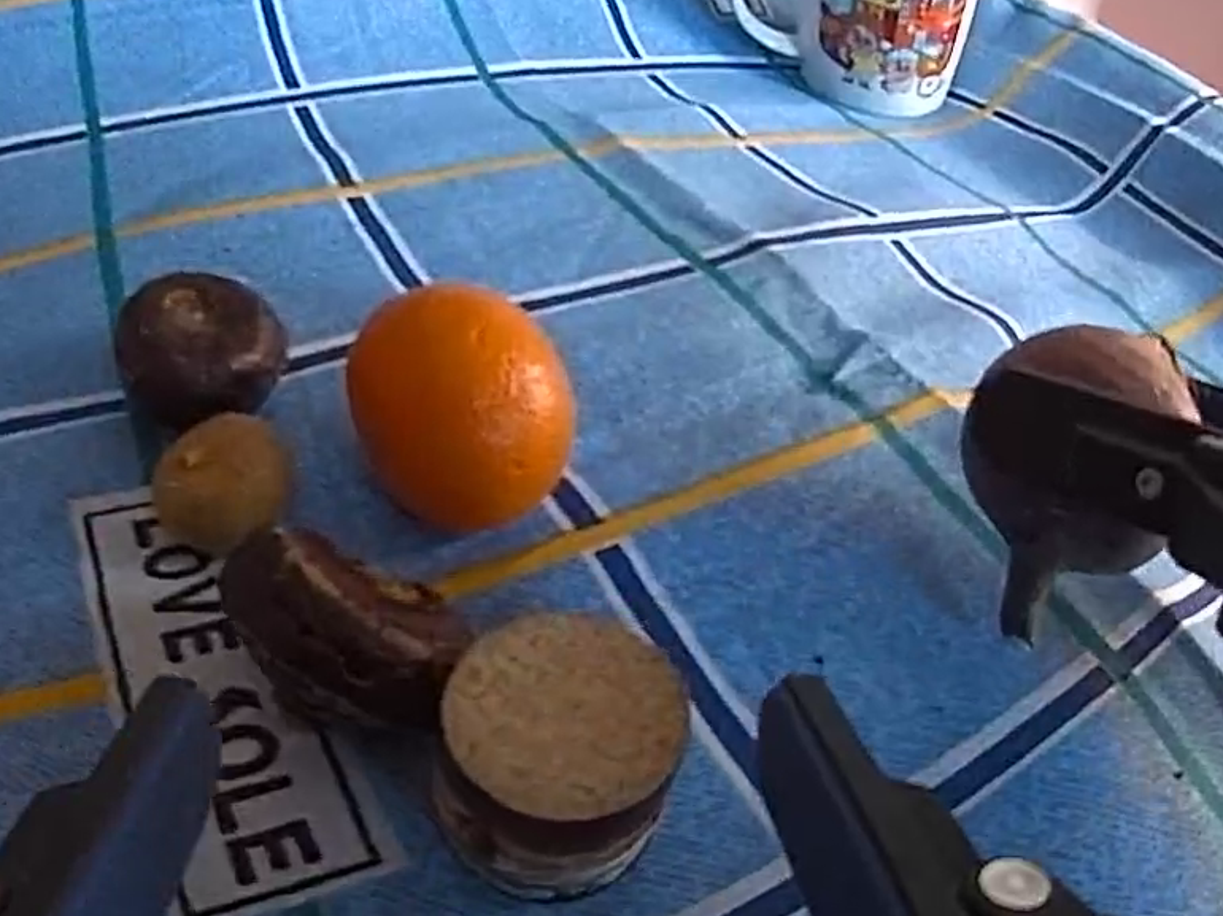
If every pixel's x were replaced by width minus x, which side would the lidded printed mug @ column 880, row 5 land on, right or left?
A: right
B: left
B: left
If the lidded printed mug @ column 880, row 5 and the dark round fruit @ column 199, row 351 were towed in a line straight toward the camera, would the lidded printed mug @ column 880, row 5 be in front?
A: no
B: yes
A: no
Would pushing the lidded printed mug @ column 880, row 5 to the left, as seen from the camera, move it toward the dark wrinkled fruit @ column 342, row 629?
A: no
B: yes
B: yes
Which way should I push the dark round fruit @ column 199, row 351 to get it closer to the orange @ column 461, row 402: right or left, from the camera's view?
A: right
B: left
A: right
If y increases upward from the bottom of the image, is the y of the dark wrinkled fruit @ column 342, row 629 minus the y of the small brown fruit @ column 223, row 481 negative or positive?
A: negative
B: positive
A: negative
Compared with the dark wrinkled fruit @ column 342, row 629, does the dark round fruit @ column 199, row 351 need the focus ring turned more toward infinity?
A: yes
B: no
A: yes
